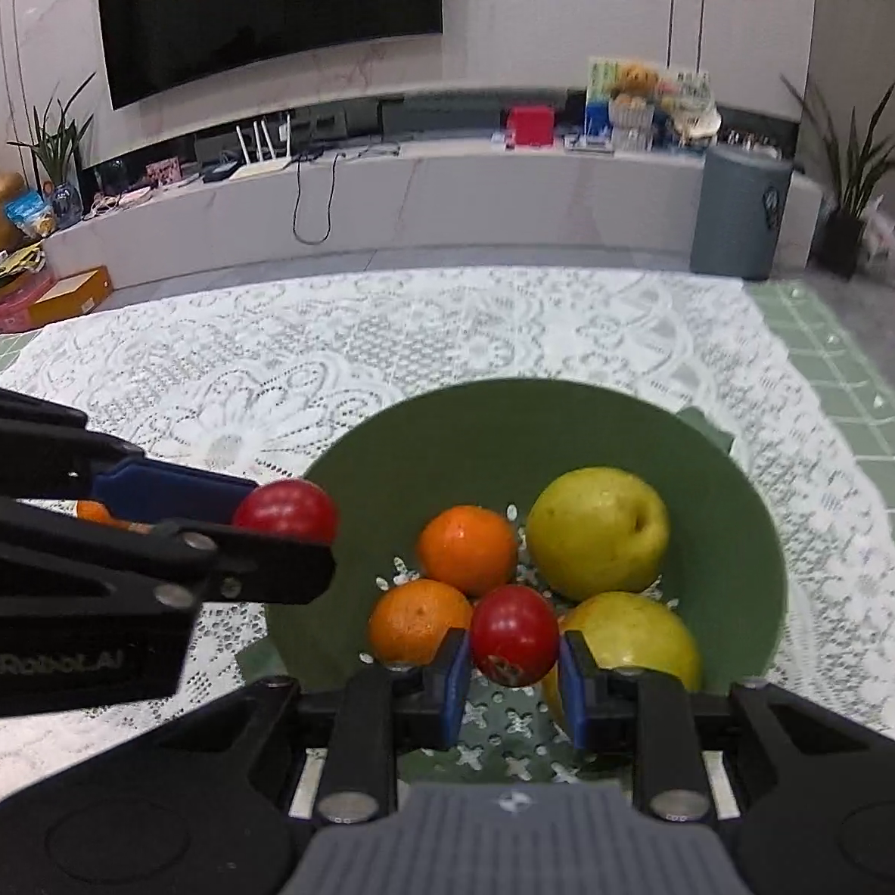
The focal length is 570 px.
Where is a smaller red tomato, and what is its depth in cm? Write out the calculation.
Location: (514, 634)
Edge pixels: (514, 584), (514, 687)
Apparent size = 687 - 584 = 103 px
True size: about 2.8 cm
Distance = focal length * true size / apparent size = 570 * 2.8 / 103 = 15.5 cm
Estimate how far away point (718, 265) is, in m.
1.451
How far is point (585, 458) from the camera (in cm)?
28.1
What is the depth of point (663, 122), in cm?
146.4
